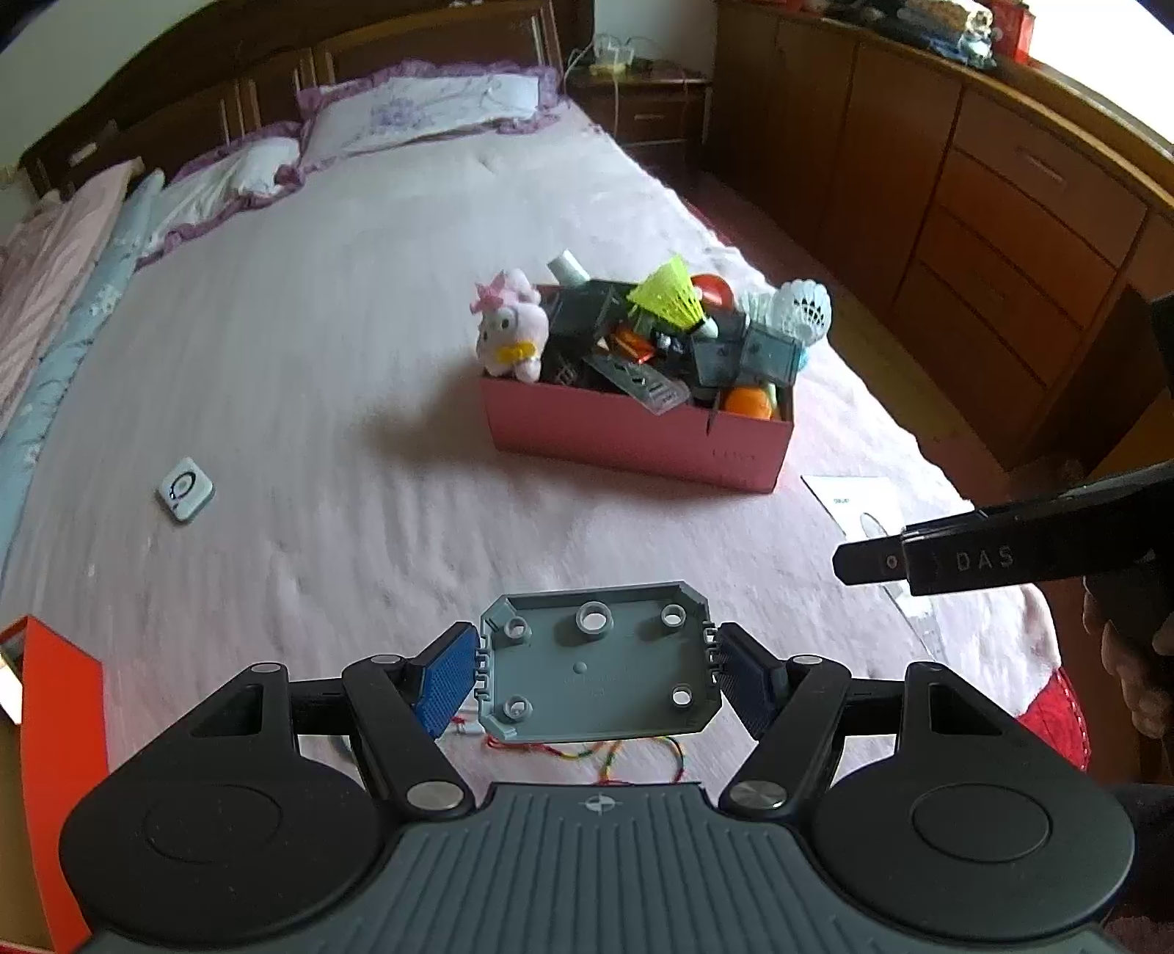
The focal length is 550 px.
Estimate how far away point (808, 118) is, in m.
1.32
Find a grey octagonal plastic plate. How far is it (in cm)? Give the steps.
Pixel: (596, 672)
Endpoints: (589, 588), (601, 742)
Apparent size = sqrt((601 - 589)^2 + (742 - 588)^2) = 154 px
True size: about 4.2 cm
Distance from the camera = focal length * true size / apparent size = 550 * 4.2 / 154 = 15.0 cm
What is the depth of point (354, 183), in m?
1.03
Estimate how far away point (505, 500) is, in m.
0.51
